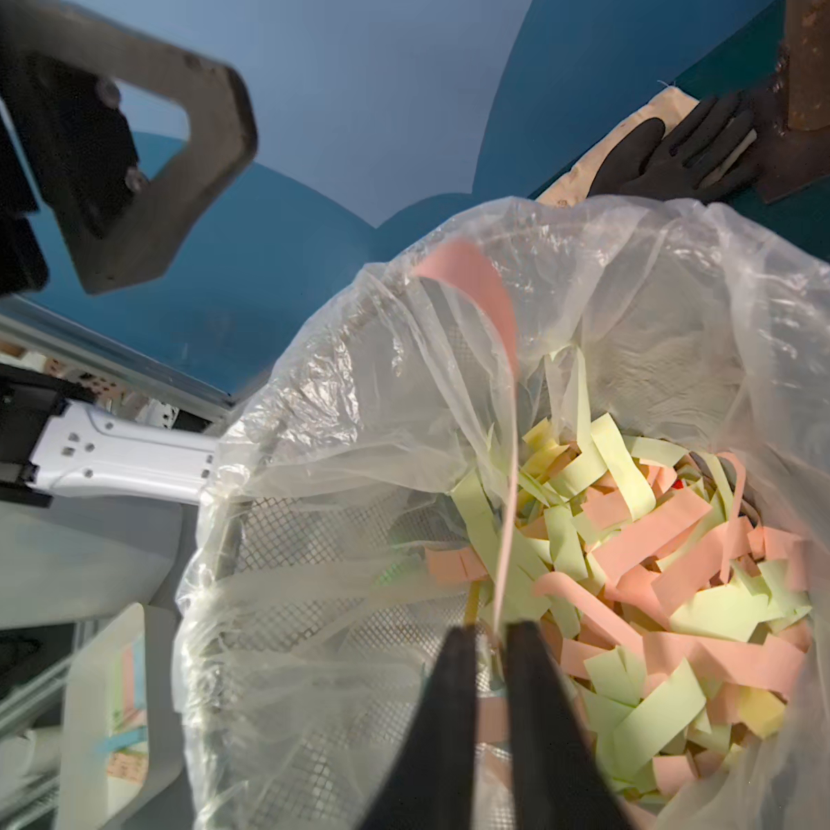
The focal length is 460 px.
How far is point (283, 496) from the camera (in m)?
0.204
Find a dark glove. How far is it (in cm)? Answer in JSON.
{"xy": [653, 168], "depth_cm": 48.0}
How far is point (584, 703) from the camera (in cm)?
26.4
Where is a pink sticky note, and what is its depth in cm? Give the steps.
Position in the image: (653, 531)
Edges: (602, 568), (699, 497)
Apparent span = sqrt((699 - 602)**2 + (568 - 497)**2) = 120 px
Actual span ~ 7.2 cm
Distance from the camera = focal length * actual span / apparent span = 460 * 7.2 / 120 = 27.6 cm
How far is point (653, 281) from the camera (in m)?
0.168
